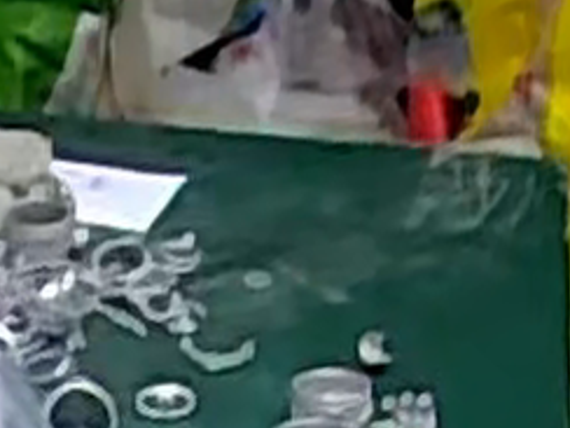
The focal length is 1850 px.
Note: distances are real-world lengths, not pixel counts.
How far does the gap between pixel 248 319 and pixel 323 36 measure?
3.841ft

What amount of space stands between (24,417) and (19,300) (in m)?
0.10

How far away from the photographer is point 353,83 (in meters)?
1.90

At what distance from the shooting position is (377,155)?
0.85 m

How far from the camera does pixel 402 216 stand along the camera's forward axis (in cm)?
80.6

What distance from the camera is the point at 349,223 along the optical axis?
0.80 metres

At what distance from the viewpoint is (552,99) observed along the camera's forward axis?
5.466ft

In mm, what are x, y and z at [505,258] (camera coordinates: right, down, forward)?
(93, 19, 779)

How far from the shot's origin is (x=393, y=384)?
25.61 inches

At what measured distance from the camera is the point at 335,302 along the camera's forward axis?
2.428 feet

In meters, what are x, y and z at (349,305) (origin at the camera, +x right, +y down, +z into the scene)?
(0.026, 0.036, 0.736)

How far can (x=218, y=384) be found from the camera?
670mm

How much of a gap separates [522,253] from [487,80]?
915 millimetres

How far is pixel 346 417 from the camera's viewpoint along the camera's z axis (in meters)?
0.63

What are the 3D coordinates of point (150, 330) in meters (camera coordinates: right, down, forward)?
(-0.052, 0.045, 0.708)
